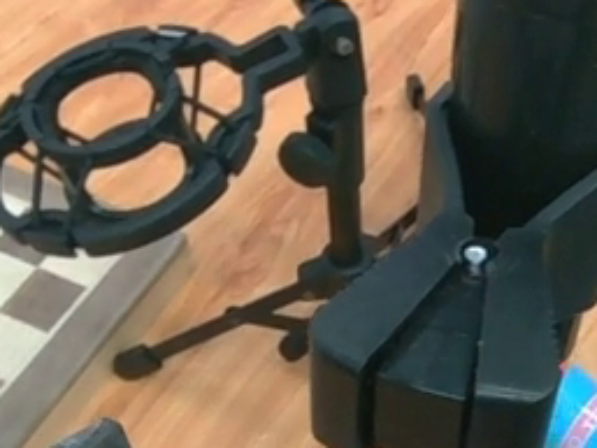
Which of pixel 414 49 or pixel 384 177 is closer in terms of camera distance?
pixel 384 177

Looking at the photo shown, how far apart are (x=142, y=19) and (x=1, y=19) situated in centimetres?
9.2

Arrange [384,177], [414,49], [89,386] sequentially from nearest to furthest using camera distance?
[89,386] < [384,177] < [414,49]

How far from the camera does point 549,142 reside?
0.170 metres

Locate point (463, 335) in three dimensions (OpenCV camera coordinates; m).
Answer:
(0.025, 0.017, 0.151)

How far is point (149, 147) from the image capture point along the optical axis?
12.96 inches

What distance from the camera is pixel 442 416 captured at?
0.144m

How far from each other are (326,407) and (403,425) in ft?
0.042

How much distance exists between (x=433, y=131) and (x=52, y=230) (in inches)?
7.06

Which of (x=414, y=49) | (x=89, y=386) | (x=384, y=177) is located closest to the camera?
(x=89, y=386)

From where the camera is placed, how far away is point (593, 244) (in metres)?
0.178

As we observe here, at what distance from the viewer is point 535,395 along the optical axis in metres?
0.137

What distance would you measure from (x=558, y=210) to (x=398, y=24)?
524 mm

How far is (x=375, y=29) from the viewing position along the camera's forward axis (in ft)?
2.205

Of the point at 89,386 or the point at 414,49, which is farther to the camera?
the point at 414,49

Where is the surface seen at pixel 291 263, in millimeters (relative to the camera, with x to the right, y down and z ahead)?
(-2, 22, 539)

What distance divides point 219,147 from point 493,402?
21.1cm

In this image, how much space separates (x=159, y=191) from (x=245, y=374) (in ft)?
0.380

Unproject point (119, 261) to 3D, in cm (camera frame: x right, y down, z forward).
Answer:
(-8.7, 2.0, 51.5)

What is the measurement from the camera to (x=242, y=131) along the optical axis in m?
0.334

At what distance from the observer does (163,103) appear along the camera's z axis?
33.6 centimetres

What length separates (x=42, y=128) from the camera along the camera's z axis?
341 millimetres
